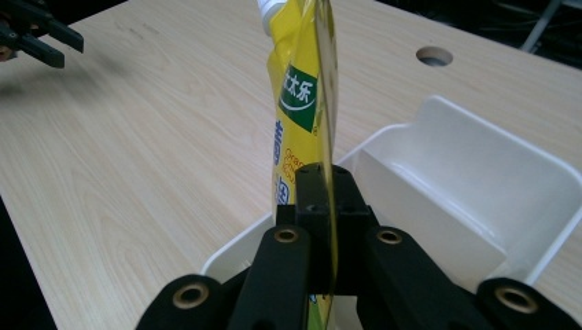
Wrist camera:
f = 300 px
(1) From where this photo was taken, how far away is the spot at (342,113) (mm)?
Solution: 361 mm
(2) Please tell me the depth of the pouch at (302,96) as seen from the camera. Report lengths in mm.
Solution: 107 mm
(3) What is the depth value of the spot at (17,95) (mm)?
Solution: 436 mm
(4) i need the depth for the spot at (507,176)
Report lengths in mm.
Solution: 232 mm
(5) Compare the depth of the spot at (470,113) and the spot at (511,33); which is closer to the camera?
Solution: the spot at (470,113)
(6) Which is more close to camera, the spot at (487,65) or the spot at (327,213)?
Solution: the spot at (327,213)
(7) How far do you reckon the spot at (17,95) is from the pouch at (302,96) (mm)?
Solution: 528 mm
